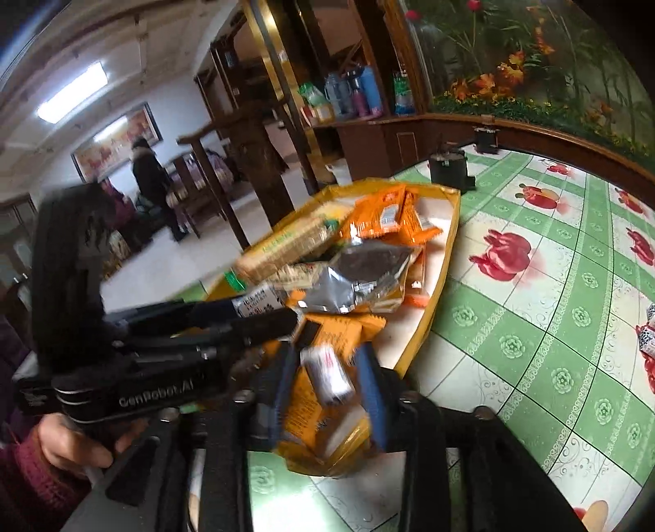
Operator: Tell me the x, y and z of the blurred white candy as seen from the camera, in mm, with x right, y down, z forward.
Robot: (2, 48, 128)
